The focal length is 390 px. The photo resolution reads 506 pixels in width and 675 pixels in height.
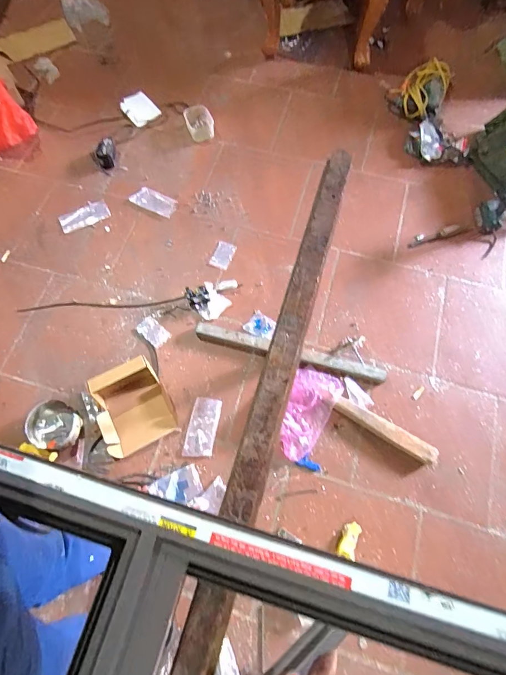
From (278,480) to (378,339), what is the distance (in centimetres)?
59.1

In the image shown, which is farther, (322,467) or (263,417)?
(322,467)

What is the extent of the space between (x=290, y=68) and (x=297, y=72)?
4.9cm

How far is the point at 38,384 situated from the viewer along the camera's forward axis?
4.164 ft

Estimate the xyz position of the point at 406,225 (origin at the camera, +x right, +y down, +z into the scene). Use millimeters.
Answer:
(607, -442, 1538)

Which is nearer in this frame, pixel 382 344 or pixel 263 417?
pixel 263 417

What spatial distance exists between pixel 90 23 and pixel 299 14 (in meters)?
1.095

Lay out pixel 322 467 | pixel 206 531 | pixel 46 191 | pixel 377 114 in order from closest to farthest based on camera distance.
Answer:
1. pixel 206 531
2. pixel 322 467
3. pixel 46 191
4. pixel 377 114

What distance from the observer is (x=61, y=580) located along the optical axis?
772mm

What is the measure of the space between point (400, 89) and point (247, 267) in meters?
1.176

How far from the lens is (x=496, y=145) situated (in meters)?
1.633

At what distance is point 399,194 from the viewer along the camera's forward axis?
1.604 meters

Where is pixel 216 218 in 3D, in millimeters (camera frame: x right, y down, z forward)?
(-148, -480, 1546)

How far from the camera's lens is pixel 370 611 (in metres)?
0.329

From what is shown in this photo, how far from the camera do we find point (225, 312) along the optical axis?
1.393 metres

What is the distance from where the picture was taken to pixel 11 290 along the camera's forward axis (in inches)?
54.69

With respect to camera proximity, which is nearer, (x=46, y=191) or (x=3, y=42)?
(x=46, y=191)

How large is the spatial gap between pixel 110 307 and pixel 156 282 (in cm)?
18.7

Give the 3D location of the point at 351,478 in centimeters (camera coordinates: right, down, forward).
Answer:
(29.6, 42.1, 119.8)

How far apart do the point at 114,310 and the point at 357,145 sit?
1230mm

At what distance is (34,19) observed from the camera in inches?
73.52

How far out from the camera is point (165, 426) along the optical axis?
123.7 centimetres

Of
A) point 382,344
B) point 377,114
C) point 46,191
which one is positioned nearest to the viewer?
point 382,344
